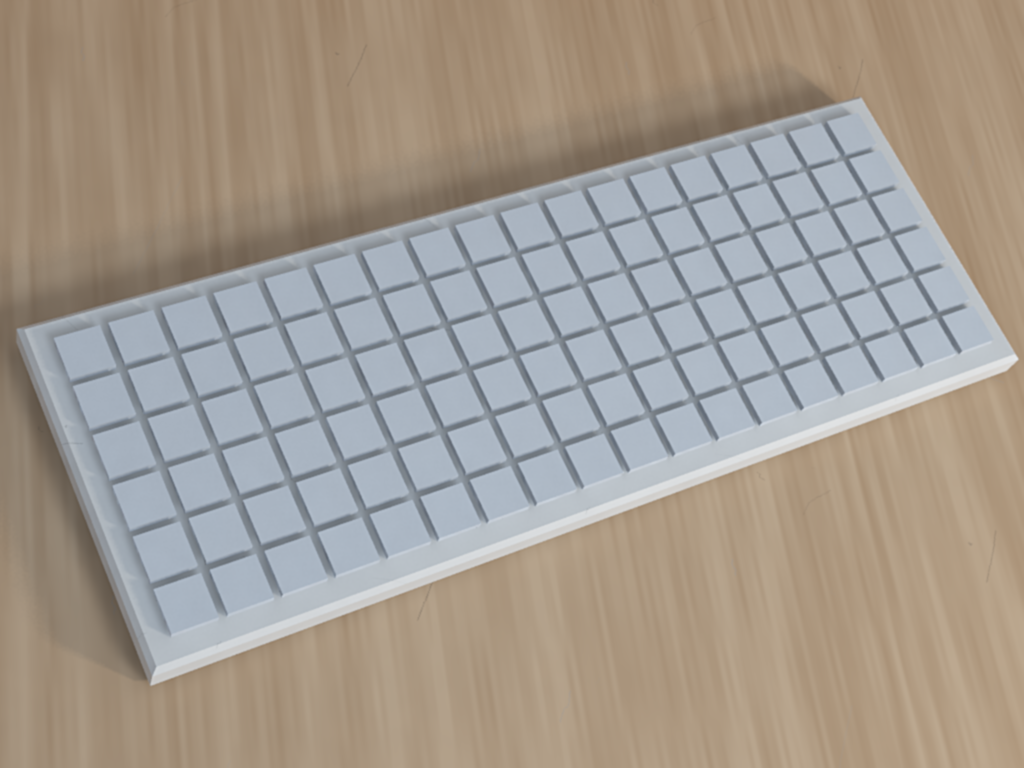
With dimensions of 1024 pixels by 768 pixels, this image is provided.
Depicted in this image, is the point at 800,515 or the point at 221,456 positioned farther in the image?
the point at 800,515

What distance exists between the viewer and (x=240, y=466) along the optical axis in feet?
1.910

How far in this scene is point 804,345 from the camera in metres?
0.661

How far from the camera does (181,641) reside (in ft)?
1.818

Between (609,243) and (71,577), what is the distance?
23.5 cm

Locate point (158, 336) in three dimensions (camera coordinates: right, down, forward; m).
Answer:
(-0.121, -0.016, 0.596)

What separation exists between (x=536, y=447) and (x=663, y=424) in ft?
0.163

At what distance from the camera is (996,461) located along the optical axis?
679 mm

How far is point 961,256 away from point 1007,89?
97 millimetres

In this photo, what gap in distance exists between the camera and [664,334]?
64.7 centimetres

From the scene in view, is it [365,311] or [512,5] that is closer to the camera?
[365,311]

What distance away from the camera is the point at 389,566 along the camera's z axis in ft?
1.912

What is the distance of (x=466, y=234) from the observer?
64.5cm

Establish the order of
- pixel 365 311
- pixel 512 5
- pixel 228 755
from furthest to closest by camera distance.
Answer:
pixel 512 5 → pixel 365 311 → pixel 228 755

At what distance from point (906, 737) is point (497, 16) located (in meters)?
0.328

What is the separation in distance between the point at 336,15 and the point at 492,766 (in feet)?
1.003

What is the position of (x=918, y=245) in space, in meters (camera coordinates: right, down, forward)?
(0.162, -0.055, 0.696)

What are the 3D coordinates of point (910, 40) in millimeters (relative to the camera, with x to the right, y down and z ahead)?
(175, -151, 768)

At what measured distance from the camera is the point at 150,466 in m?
0.576

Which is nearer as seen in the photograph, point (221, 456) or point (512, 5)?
point (221, 456)

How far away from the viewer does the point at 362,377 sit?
61.1cm

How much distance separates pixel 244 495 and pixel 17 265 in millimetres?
120

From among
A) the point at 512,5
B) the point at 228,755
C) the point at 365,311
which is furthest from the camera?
the point at 512,5
